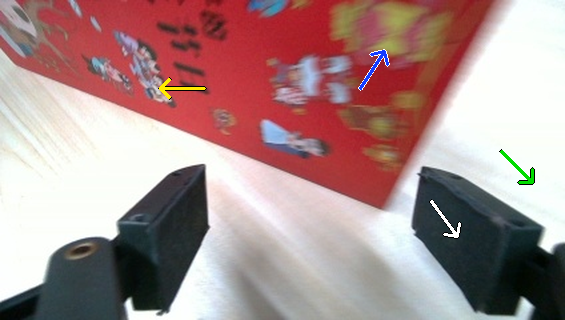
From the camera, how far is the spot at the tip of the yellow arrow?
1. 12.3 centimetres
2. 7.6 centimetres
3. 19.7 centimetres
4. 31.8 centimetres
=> 1. 12.3 centimetres
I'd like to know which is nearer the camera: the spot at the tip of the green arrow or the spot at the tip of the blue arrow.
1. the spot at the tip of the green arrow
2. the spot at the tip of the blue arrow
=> 2. the spot at the tip of the blue arrow
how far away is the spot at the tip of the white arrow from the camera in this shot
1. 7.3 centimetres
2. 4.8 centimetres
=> 1. 7.3 centimetres
